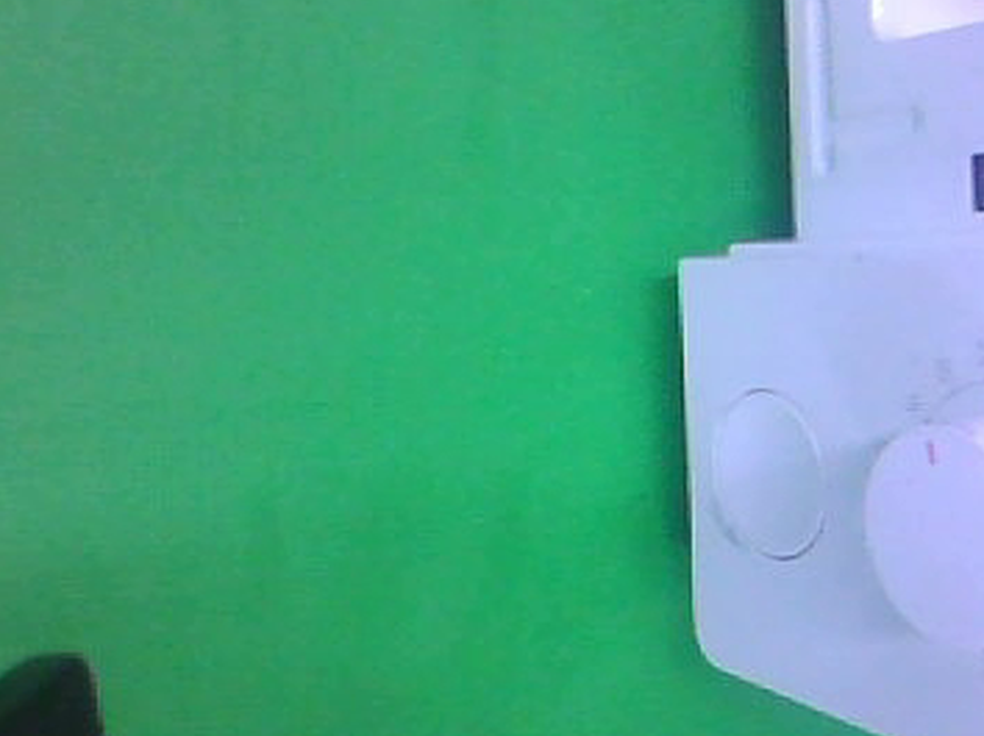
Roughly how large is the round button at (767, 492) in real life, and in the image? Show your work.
Real span ≈ 3.2 cm
Edge pixels: (767, 392), (767, 556)
Span in pixels = 556 - 392 = 164 px
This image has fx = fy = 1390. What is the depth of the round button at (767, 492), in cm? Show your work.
Distance = focal length × real span / span in pixels = 1390 × 3.2 / 164 = 27.1 cm
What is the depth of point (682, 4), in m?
0.293
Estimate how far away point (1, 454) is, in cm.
23.2
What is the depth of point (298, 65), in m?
0.250
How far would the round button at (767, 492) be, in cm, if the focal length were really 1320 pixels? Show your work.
Distance = focal length × real span / span in pixels = 1320 × 3.2 / 164 = 25.8 cm
